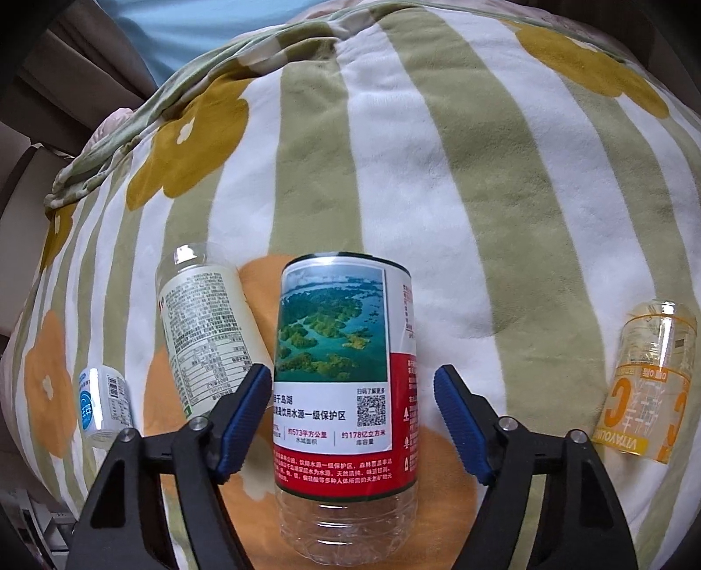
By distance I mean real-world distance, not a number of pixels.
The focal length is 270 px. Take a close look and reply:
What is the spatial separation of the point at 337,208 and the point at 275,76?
0.234 meters

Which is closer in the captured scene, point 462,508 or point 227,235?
point 462,508

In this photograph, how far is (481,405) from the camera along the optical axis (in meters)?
0.079

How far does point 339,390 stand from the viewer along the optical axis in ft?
0.295

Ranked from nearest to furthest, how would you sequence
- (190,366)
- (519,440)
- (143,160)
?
(519,440), (190,366), (143,160)

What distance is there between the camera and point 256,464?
0.155 metres

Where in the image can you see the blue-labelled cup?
[105, 408]

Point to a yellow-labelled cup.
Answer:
(649, 386)

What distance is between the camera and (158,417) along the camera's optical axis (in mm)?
187

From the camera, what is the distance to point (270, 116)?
23.2 cm

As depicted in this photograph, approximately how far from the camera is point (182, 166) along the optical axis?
25.7 cm

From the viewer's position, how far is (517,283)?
0.462 feet

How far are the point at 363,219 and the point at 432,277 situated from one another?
6.2 centimetres

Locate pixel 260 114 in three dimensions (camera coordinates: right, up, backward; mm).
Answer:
(-102, 207, -237)

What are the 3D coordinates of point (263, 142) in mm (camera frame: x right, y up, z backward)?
(-88, 158, -227)

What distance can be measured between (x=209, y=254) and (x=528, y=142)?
0.810ft

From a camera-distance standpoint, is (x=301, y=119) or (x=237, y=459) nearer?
(x=237, y=459)

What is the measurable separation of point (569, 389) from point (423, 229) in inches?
5.49

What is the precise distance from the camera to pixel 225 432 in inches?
2.86
